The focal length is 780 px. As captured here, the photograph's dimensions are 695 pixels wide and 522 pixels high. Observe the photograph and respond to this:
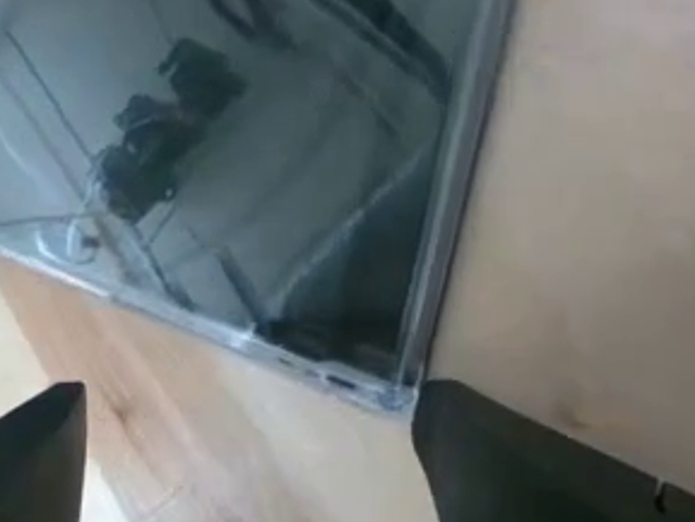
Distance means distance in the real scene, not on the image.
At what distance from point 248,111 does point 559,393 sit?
0.053 m

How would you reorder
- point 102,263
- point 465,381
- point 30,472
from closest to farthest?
1. point 30,472
2. point 465,381
3. point 102,263

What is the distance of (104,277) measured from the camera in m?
0.124

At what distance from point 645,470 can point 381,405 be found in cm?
3.1

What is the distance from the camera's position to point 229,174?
11.0 cm

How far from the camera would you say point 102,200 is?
0.399 ft

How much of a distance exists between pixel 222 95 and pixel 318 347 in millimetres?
37

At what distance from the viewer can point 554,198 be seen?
90 millimetres

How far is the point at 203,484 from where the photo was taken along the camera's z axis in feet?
0.393

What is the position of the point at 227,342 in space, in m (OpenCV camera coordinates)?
(-0.018, 0.012, 0.114)

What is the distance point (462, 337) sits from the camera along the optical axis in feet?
0.317

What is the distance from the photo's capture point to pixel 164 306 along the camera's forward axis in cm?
11.9

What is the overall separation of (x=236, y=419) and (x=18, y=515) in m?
0.048

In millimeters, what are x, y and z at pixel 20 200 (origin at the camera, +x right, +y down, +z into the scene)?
(-58, -11, 130)

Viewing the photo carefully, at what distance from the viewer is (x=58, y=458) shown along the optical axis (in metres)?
0.083

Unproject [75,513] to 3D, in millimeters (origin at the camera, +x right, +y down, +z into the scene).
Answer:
(-34, 32, 92)

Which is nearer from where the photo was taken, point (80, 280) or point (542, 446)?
point (542, 446)

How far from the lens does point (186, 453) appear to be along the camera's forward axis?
4.75 inches

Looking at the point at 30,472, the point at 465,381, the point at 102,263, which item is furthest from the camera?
the point at 102,263

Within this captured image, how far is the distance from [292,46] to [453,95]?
0.075 ft

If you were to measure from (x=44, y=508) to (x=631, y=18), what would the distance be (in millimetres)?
77

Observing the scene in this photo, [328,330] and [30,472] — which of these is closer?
[30,472]

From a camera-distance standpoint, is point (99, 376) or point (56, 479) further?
point (99, 376)
